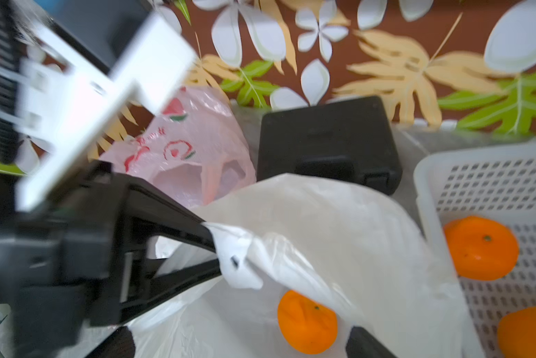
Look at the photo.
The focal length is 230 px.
Relative to the jaws, the side-to-side position of the basket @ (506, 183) is 35.6 centimeters to the right.
The forward offset of the basket from the gripper's fingertips along the gripper's axis is 23.2 centimeters.
The pink plastic bag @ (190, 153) lies ahead of the gripper tips, along the gripper axis, by 33.4 centimeters.
With respect to the gripper tips, the lateral displacement of the pink plastic bag is 8.6 centimeters to the left.
